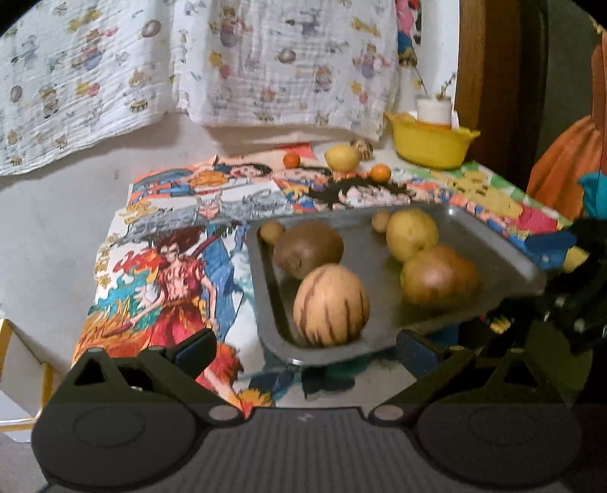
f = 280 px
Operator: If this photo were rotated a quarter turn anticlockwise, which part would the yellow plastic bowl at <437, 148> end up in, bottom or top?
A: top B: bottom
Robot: A
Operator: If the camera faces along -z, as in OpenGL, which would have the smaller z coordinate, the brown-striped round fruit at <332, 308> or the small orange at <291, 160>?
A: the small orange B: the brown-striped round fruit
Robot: A
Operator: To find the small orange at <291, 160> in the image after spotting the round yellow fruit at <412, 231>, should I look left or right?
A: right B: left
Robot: B
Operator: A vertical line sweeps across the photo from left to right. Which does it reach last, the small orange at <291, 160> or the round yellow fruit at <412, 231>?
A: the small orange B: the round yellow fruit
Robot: B
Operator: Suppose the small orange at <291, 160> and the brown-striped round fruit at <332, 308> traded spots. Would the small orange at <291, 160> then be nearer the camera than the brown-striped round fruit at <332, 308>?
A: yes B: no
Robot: A
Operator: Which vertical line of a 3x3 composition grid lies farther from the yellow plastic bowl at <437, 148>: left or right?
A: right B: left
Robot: B
